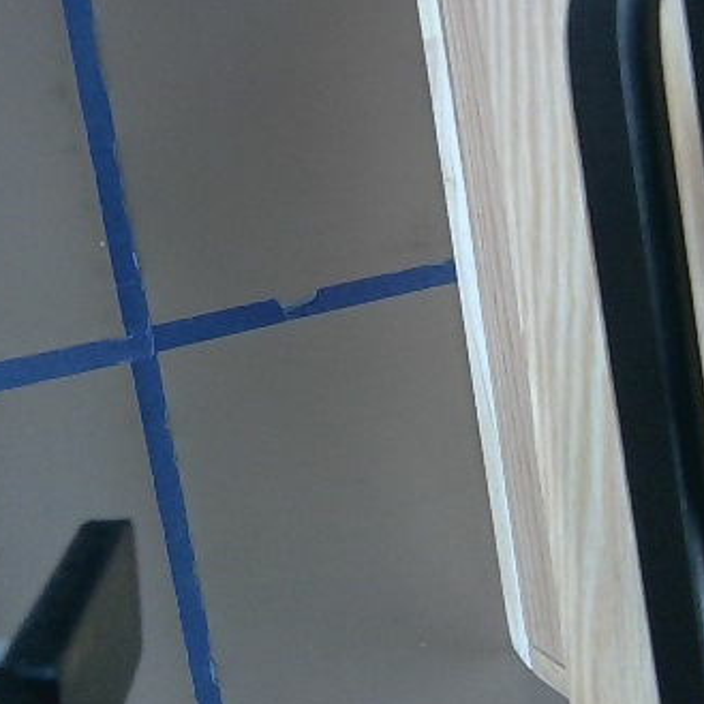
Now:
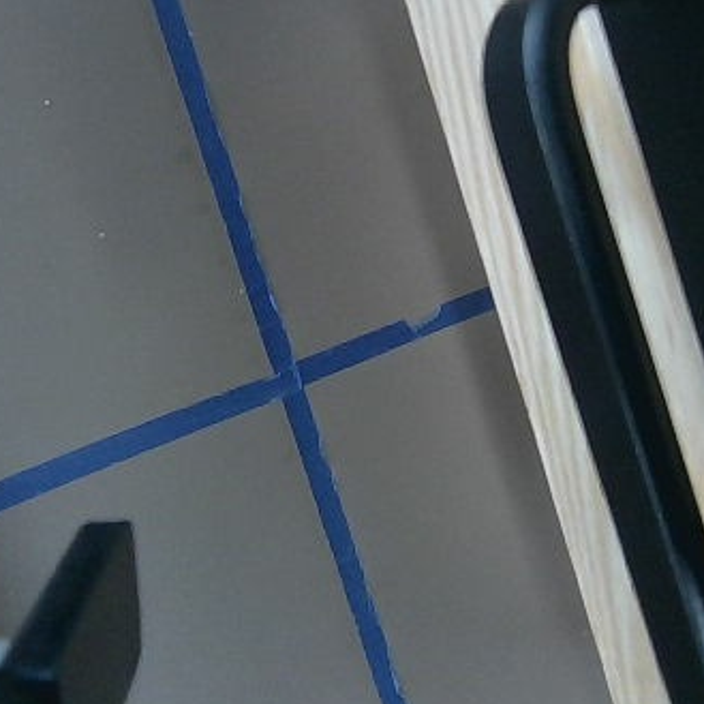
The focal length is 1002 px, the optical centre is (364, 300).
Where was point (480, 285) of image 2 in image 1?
[369, 272]
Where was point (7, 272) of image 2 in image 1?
out of view
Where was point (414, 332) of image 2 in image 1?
[284, 313]
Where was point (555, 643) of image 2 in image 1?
[388, 651]
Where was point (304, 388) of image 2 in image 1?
[157, 355]
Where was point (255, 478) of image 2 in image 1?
[90, 441]
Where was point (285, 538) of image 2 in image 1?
[114, 507]
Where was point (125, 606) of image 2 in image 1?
on the gripper
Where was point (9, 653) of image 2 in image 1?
on the gripper
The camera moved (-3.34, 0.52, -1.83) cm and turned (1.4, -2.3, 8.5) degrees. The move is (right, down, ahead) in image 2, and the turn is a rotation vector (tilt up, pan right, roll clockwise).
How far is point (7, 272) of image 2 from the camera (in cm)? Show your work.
Same point in image 1: out of view, so can't triangulate
Depth ≈ 34.1 cm
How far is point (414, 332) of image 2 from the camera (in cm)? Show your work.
Same point in image 1: (284, 313)
Lens distortion: small
Corrected for the turn = (284, 313) rotated by (-1.4, 2.3, -8.5) degrees = (329, 346)
Disparity in x = 329 - 414 = -85 px
Pixels from centre = 329 - 364 = -35 px
Depth = (focal length × move right - pixels from centre × move ahead) / disparity = (1002 × (-3.34) - (-35) × (-1.83)) / (-85) = (-3346.68 - 64.05) / (-85) = -3410.73 / (-85) = 40.1 cm
